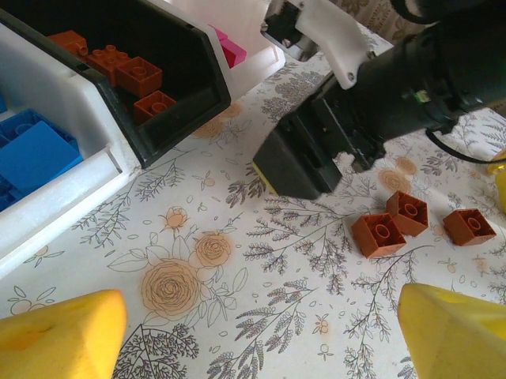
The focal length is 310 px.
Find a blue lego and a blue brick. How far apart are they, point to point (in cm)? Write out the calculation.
Blue lego: pixel (13, 126), depth ~ 22.6 cm
Blue brick: pixel (39, 155), depth ~ 18.5 cm
Difference in the image plane ~ 5.6 cm
Depth difference = 22.6 - 18.5 = 4.1 cm
Straight-line distance = sqrt(difference in the image plane**2 + depth difference**2) = sqrt(5.6**2 + 4.1**2) = 6.9 cm
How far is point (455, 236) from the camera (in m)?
0.303
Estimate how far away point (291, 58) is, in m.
0.454
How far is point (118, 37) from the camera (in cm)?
31.5
